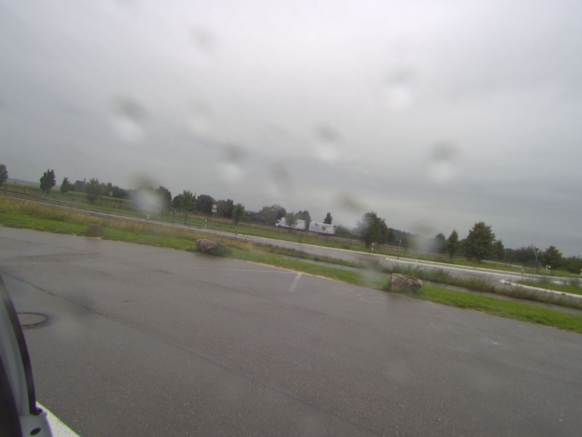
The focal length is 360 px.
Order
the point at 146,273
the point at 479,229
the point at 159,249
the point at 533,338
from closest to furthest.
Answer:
the point at 533,338 → the point at 146,273 → the point at 159,249 → the point at 479,229

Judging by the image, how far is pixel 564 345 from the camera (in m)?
6.17

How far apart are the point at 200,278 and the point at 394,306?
4337 mm

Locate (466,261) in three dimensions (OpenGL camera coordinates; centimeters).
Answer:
(2081, -488, -4235)

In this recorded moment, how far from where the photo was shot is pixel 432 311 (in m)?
7.55

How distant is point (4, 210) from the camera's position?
15.2m

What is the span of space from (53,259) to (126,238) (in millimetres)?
5361

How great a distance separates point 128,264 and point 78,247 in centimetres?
270

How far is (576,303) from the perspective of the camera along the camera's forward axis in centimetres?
1831

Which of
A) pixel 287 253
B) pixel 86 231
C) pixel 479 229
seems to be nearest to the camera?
pixel 86 231

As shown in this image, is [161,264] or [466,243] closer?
[161,264]

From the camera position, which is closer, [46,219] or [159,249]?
[159,249]

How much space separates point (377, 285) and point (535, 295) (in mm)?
14180

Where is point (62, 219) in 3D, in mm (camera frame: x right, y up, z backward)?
(-9989, -44, -15661)

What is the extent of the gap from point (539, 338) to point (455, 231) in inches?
2409

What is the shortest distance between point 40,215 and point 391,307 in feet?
49.9

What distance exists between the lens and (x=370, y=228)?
4442 cm

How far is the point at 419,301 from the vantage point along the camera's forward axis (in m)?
8.57

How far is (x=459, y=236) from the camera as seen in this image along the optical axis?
6257 centimetres

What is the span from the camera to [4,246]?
908 cm

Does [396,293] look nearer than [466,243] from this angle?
Yes

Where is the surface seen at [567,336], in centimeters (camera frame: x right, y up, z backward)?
(525, -216, -677)

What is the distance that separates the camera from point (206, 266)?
9886mm
